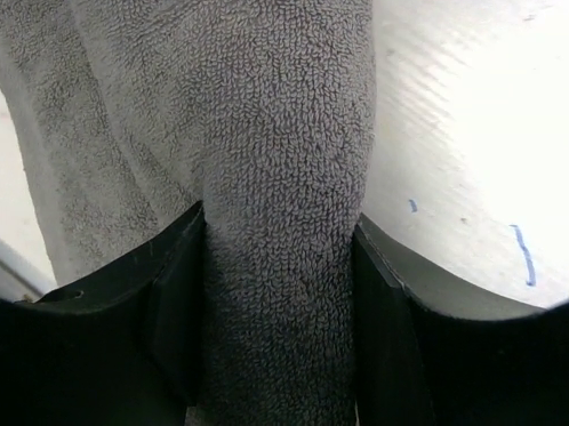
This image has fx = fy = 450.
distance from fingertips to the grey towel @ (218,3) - 0.07m
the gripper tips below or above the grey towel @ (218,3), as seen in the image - below
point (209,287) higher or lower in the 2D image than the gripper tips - lower
